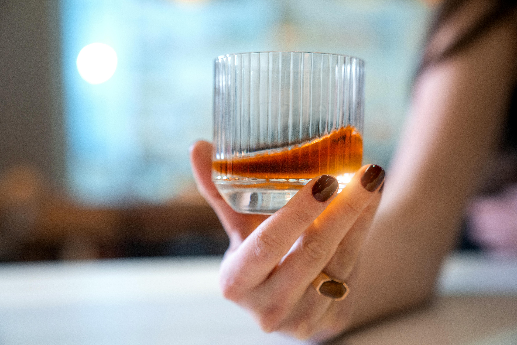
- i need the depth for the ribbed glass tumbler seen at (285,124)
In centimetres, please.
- 31 centimetres.
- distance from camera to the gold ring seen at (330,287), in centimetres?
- 36 centimetres.
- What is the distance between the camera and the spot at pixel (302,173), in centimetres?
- 31 centimetres.
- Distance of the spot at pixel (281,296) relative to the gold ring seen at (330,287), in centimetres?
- 3 centimetres.
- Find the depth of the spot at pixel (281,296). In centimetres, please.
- 35 centimetres.
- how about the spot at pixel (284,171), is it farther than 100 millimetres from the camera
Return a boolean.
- True
